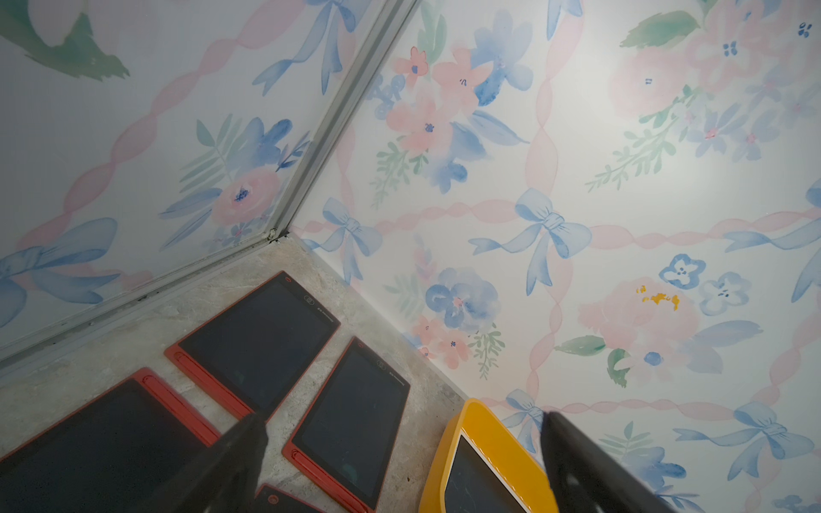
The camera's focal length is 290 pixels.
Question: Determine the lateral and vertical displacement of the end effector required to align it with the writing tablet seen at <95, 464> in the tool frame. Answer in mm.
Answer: 270 millimeters left and 172 millimeters down

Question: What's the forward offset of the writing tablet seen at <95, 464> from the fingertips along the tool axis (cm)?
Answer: ~8.6 centimeters

